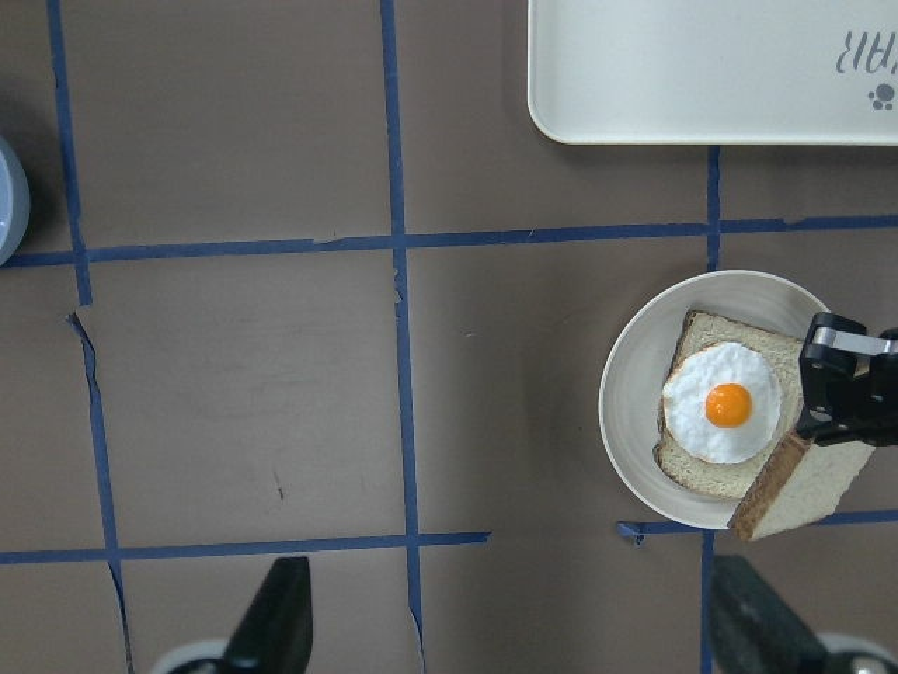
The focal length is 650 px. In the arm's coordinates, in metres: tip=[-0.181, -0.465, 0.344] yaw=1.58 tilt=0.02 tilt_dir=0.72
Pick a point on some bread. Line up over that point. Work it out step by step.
Bread: pixel (803, 480)
Where the gripper would land: (461, 357)
Offset right in the picture ≈ 0.205 m
Offset up in the picture ≈ -0.061 m
Picture right, in the arm's axes = (cos(yaw), sin(yaw)) = (cos(1.58), sin(1.58)) = (-0.009, 1.000)
Picture up, in the arm's axes = (-sin(yaw), cos(yaw)) = (-1.000, -0.009)
Move = offset right × picture right + offset up × picture up = 0.205 × (-0.009, 1.000) + (-0.061) × (-1.000, -0.009) = (0.059, 0.206) m
Goal = tip + move = (-0.181, -0.465) + (0.059, 0.206) = (-0.122, -0.259) m
Length of the move = √(0.059² + 0.206²) = 0.214 m
Already lined up (within 0.02 m)? 0.214 ≥ 0.02, so no
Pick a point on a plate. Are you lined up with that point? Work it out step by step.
Plate: pixel (755, 298)
Where the gripper would land: (461, 357)
Offset right in the picture ≈ 0.222 m
Offset up in the picture ≈ 0.045 m
Picture right, in the arm's axes = (cos(yaw), sin(yaw)) = (cos(1.58), sin(1.58)) = (-0.009, 1.000)
Picture up, in the arm's axes = (-sin(yaw), cos(yaw)) = (-1.000, -0.009)
Move = offset right × picture right + offset up × picture up = 0.222 × (-0.009, 1.000) + 0.045 × (-1.000, -0.009) = (-0.047, 0.222) m
Goal = tip + move = (-0.181, -0.465) + (-0.047, 0.222) = (-0.228, -0.243) m
Length of the move = √((-0.047)² + 0.222²) = 0.227 m
Lined up (within 0.02 m)? 0.227 ≥ 0.02, so no
